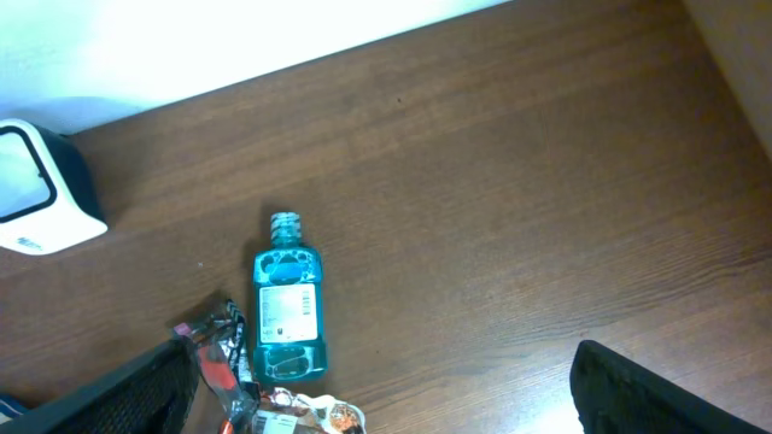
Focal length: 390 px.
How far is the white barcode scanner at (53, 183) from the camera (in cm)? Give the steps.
True size ~ 13.2 cm
Endpoints: (53, 133), (53, 251)
Size in pixels = 251 - 133 = 118 px
Depth = focal length * true size / size in pixels = 390 * 13.2 / 118 = 43.6 cm
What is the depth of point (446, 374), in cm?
42.7
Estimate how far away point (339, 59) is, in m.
0.50
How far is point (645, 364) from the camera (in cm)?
43.1
